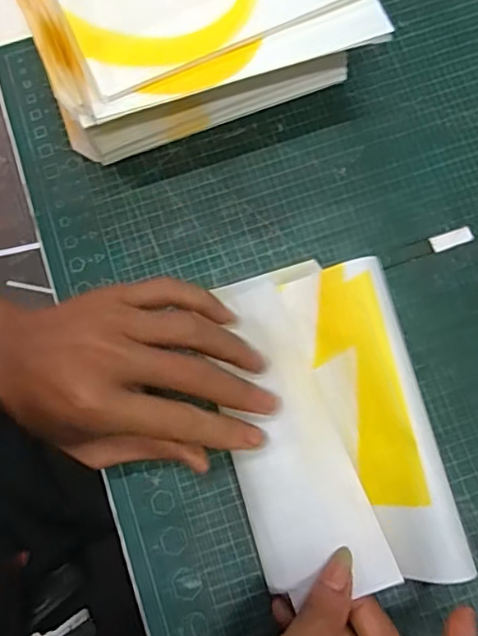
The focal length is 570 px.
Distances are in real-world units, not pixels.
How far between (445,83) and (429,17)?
5.3 cm

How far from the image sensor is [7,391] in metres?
0.308

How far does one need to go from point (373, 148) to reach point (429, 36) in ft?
0.321

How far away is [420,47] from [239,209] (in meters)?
0.179

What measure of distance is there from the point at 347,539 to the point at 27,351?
0.655 feet

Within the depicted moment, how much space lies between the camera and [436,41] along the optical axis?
40.6 centimetres

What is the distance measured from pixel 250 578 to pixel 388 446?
113mm

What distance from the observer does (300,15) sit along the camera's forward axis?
1.070 ft

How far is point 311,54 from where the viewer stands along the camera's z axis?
324 millimetres

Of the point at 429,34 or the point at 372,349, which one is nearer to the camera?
the point at 372,349

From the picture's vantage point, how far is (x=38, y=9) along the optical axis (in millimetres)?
334

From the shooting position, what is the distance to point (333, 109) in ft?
1.307

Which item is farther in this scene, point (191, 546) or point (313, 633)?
point (191, 546)

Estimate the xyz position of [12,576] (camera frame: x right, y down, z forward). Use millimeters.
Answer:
(-164, 187, 425)

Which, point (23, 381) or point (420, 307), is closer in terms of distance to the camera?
point (23, 381)

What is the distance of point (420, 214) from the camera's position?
0.384 m

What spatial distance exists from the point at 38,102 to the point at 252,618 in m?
0.367

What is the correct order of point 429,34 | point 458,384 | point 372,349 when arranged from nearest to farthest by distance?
point 372,349 < point 458,384 < point 429,34

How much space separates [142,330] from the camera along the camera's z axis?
287mm

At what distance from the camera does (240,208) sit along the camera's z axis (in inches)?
15.26

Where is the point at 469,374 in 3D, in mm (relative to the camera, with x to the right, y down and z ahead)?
(145, 35, 364)

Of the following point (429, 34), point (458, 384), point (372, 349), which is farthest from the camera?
point (429, 34)

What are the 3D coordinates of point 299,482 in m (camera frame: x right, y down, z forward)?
(0.033, 0.090, 0.321)
